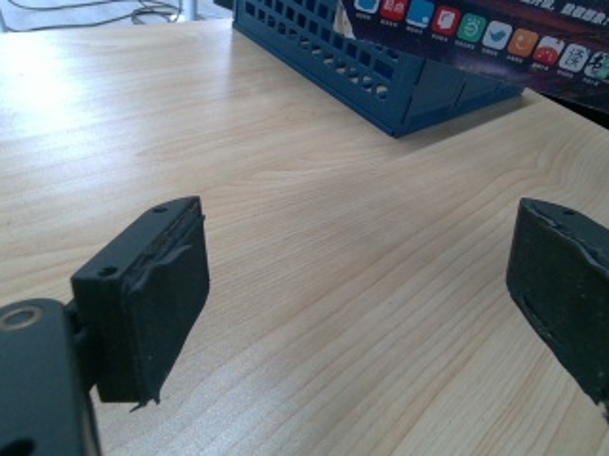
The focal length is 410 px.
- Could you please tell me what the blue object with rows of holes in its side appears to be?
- It appears to be a blue plastic basket or crate.
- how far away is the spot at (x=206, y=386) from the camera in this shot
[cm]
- 18 cm
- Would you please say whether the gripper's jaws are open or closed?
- Open
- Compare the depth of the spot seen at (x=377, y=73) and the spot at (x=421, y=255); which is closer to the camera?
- The spot at (x=421, y=255)
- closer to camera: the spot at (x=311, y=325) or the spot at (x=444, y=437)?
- The spot at (x=444, y=437)
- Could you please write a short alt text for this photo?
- Two dark gripper fingers are spread over a light wood-grain tabletop, with a blue perforated container and a dark printed item with colourful icons behind them.
